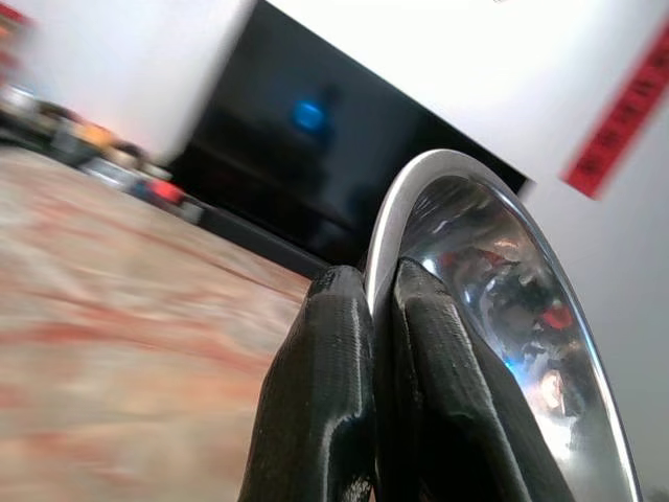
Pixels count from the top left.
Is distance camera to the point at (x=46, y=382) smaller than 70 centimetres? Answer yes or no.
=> yes
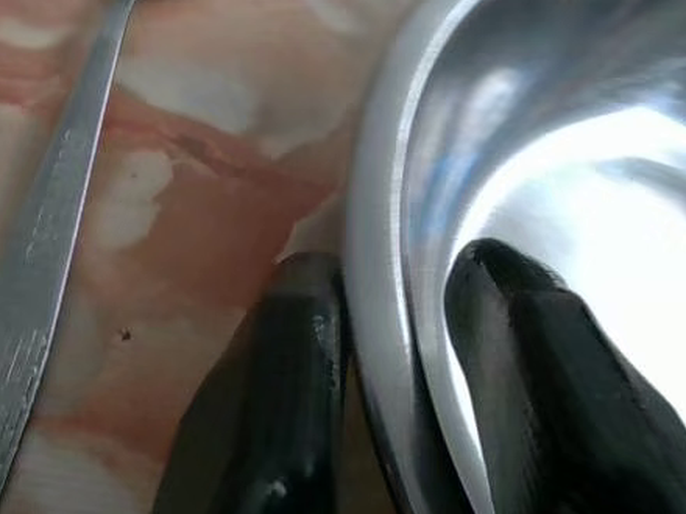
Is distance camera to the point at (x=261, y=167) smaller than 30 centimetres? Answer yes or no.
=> yes
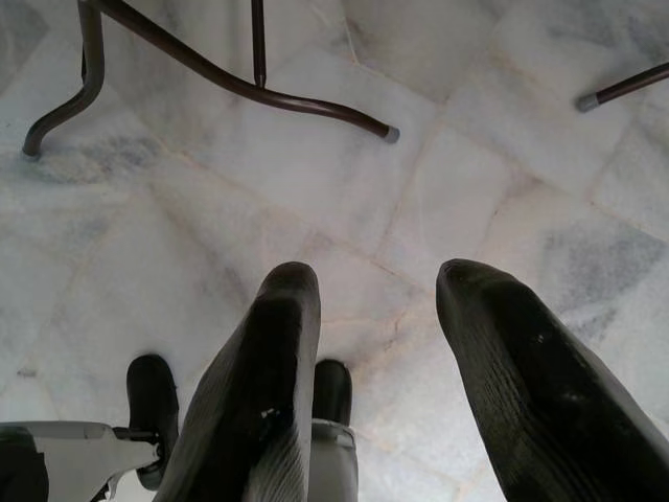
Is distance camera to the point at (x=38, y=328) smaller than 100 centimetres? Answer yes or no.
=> yes
